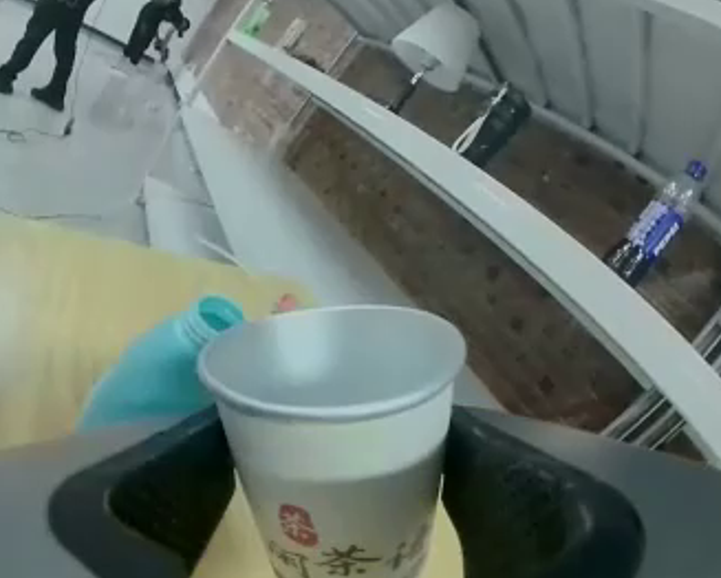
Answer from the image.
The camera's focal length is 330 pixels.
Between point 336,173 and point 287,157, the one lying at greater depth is point 287,157.
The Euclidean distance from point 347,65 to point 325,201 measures 0.83m.
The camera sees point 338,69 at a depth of 1.60m.
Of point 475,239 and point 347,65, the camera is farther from point 347,65.
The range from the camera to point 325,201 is 1.54m.
